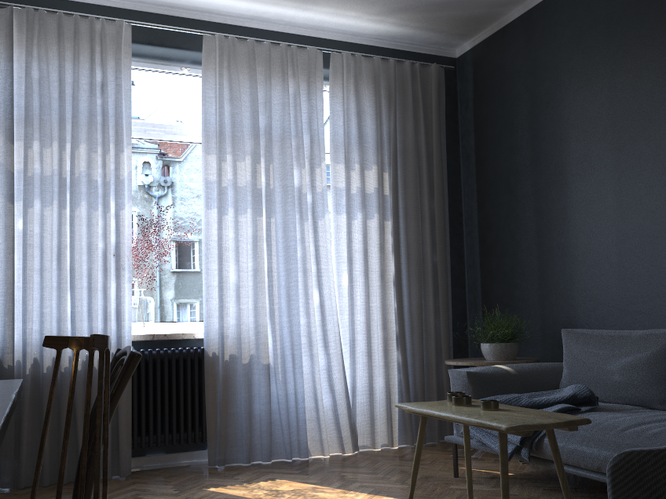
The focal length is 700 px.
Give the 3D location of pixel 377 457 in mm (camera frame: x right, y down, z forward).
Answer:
(285, 1338, 4422)

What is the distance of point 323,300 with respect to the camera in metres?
4.63

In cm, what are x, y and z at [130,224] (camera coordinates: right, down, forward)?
(-124, -16, 431)

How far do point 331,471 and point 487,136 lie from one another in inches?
105

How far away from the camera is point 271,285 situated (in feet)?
14.9

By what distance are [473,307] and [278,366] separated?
65.2 inches

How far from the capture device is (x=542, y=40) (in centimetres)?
459

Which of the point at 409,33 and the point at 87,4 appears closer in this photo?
the point at 87,4

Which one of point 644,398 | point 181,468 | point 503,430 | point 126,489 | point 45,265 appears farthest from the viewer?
point 181,468

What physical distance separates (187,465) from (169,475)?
30 centimetres

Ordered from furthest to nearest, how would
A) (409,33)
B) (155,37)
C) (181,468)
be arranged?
(409,33) → (155,37) → (181,468)

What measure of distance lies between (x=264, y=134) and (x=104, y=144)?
40.3 inches

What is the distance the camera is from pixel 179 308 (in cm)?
472

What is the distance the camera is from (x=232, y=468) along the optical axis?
4.23 meters

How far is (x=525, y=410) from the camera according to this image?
2.32m

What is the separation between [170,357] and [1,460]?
1.07 m

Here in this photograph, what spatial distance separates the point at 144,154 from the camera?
4757mm

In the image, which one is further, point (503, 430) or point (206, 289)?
point (206, 289)

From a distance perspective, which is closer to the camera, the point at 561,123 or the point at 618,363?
the point at 618,363

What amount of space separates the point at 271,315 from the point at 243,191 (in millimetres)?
829

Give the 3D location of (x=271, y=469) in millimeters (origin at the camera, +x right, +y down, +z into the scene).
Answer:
(-372, 1328, 4169)

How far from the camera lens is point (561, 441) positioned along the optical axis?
2.95m

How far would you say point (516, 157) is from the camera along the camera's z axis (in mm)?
4817
